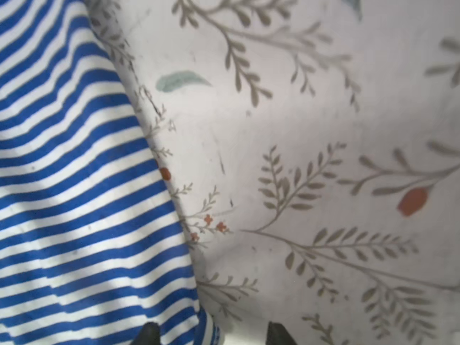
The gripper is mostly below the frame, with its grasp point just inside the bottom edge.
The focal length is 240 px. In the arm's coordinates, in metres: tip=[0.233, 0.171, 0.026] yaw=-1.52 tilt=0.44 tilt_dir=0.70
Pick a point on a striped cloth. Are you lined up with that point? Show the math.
Striped cloth: at (28, 219)
Spot straight below the gripper: (224, 314)
Error right in the image ~ -0.097 m
Error up in the image ~ 0.039 m
Image right, in the arm's axes = (cos(yaw), sin(yaw)) = (cos(-1.52), sin(-1.52)) = (0.051, -0.999)
Image up, in the arm's axes = (-sin(yaw), cos(yaw)) = (0.999, 0.051)
Move = error right * image right + error up * image up = -0.097 * (0.051, -0.999) + 0.039 * (0.999, 0.051) = (0.034, 0.099) m
Target = tip + move = (0.233, 0.171) + (0.034, 0.099) = (0.267, 0.270) m
Length of the move = sqrt(0.034**2 + 0.099**2) = 0.105 m
Lined up (within 0.02 m)? 0.105 >= 0.02, so no
